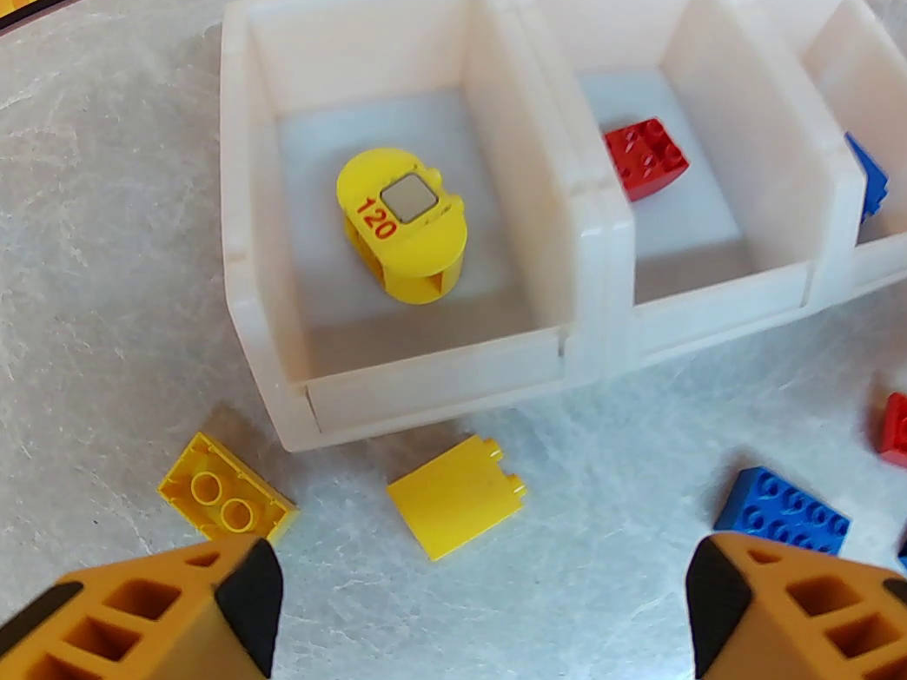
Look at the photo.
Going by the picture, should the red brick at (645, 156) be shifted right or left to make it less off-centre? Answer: left
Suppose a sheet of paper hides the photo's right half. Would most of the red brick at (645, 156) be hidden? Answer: yes
